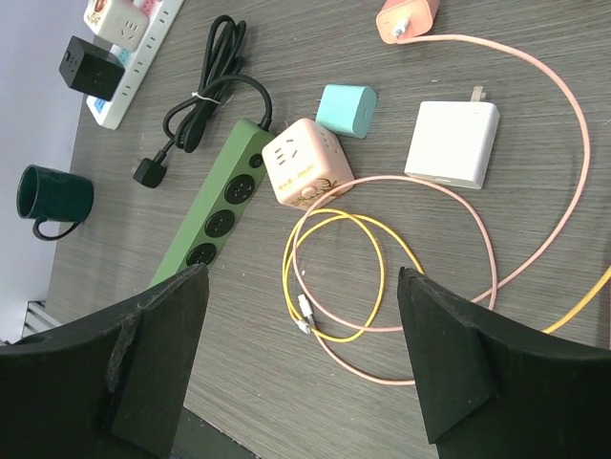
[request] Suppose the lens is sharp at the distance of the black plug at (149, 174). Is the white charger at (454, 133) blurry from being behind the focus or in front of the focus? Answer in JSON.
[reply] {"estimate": "in front of the focus"}
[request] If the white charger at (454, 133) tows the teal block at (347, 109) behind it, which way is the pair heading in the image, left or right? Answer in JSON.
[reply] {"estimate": "right"}
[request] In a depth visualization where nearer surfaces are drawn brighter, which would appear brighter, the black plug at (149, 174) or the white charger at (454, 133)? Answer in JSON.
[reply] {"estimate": "the white charger"}
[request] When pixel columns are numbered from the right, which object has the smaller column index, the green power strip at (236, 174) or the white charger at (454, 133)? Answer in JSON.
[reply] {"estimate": "the white charger"}
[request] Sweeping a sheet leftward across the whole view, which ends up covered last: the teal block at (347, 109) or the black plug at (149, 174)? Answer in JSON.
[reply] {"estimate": "the black plug"}
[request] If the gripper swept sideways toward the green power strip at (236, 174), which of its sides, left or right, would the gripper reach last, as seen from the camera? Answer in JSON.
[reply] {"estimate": "left"}
